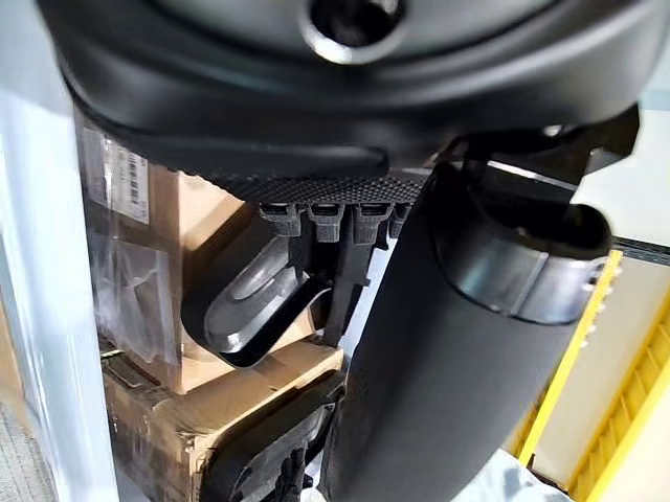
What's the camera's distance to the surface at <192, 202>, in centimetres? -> 26.9
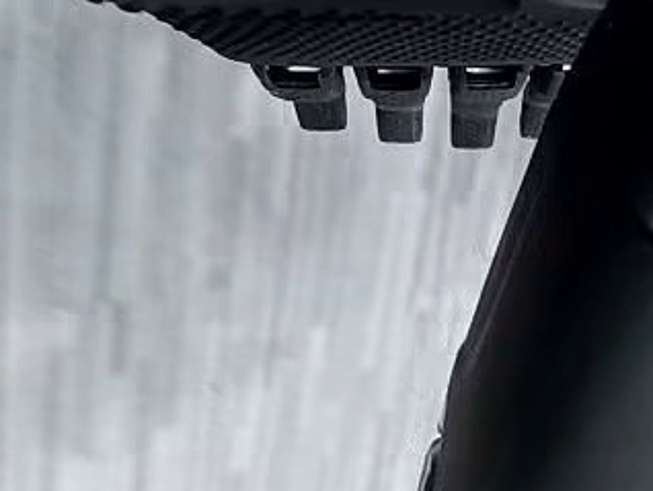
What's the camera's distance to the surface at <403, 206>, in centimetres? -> 90.6
